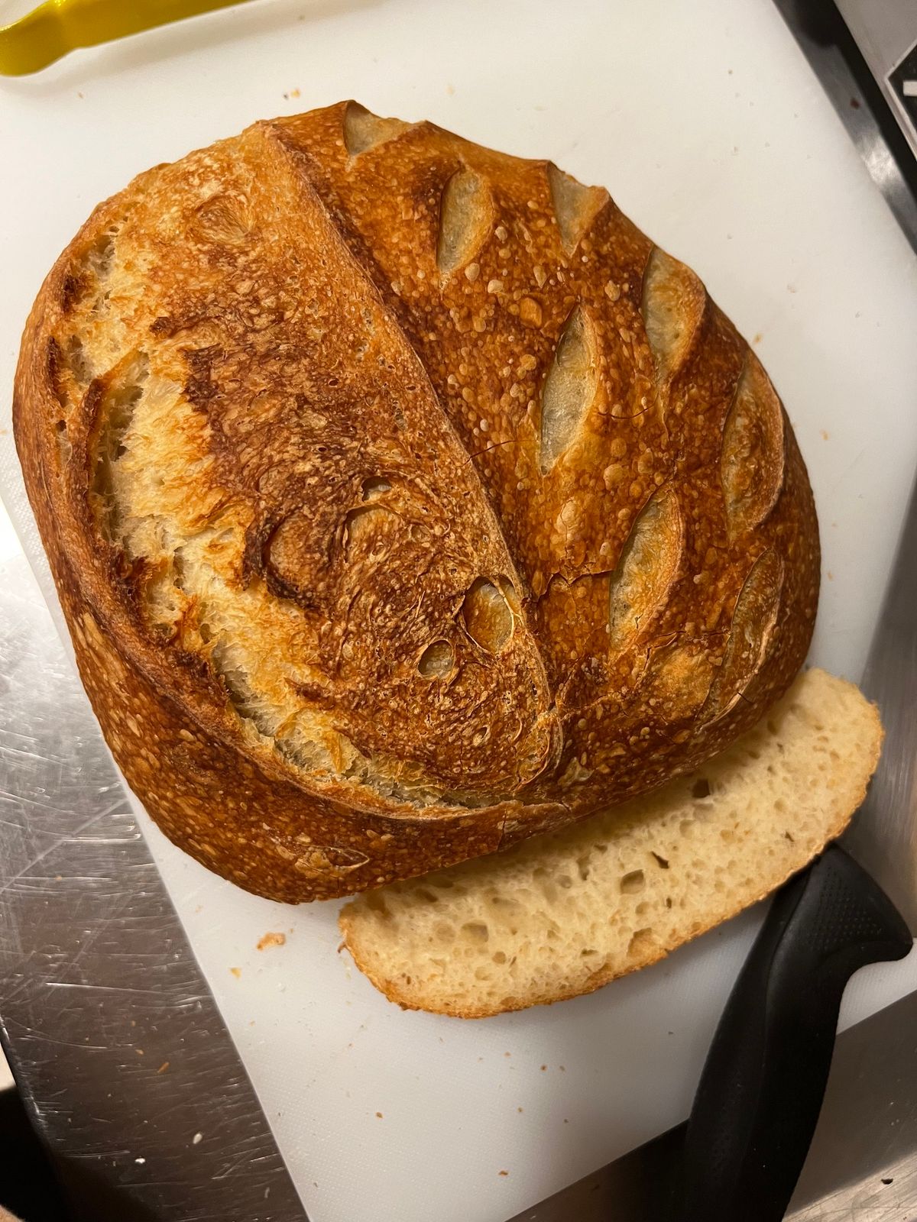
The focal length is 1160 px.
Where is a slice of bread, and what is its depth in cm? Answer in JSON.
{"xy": [626, 871], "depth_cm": 34.1}
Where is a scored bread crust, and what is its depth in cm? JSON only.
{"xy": [399, 500], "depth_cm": 27.9}
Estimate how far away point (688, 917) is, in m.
0.344
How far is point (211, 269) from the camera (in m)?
0.285
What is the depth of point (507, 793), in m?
0.293
